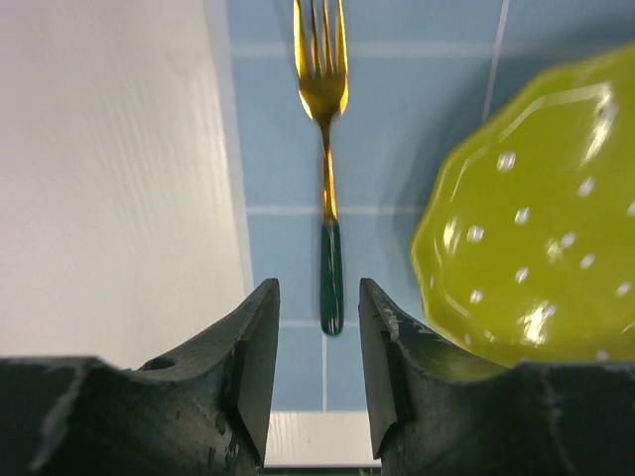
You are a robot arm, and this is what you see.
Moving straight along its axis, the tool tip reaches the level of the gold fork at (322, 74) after 9.8 cm.
